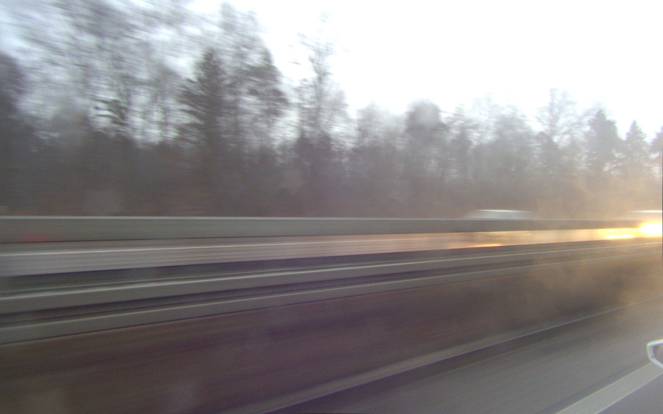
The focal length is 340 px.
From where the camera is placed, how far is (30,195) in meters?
2.51

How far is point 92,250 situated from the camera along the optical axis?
277 cm

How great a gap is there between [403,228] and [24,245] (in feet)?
12.0

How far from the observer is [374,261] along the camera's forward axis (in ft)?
14.8

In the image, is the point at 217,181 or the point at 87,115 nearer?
the point at 217,181

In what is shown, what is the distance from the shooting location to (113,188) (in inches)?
109

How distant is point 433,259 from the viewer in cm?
487

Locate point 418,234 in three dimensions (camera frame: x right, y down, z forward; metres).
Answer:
(1.14, 0.33, 4.63)

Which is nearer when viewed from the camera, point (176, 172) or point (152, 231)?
point (152, 231)

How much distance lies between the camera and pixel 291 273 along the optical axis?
3556 mm

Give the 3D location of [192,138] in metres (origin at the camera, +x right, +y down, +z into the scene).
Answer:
(-11.70, -5.66, 28.12)

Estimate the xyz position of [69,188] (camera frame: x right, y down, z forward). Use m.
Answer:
(-2.05, -0.15, 2.63)

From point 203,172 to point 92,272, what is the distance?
29.4m

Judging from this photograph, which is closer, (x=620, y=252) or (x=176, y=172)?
(x=620, y=252)

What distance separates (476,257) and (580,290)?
1643 millimetres

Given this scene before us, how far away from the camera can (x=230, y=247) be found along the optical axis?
10.9 feet

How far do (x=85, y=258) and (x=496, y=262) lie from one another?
16.5ft

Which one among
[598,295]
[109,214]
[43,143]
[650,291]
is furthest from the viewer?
[43,143]

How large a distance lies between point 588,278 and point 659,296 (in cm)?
186

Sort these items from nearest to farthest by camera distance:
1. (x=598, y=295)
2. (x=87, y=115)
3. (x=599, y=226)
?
(x=598, y=295), (x=599, y=226), (x=87, y=115)

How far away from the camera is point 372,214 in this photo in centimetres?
418

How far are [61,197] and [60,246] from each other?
36 cm

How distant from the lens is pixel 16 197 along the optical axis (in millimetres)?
2487
